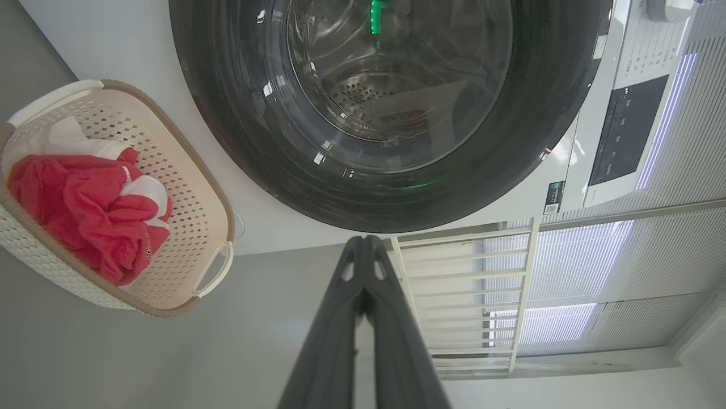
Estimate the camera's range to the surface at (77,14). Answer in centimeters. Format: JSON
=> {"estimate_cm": 33.4}
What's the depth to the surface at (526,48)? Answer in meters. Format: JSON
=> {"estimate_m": 0.297}
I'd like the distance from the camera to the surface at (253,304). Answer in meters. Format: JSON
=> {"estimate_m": 0.718}
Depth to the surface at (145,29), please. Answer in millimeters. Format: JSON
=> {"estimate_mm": 338}
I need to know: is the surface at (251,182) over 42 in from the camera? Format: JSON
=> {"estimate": false}
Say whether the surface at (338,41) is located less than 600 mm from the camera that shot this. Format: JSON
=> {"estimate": true}
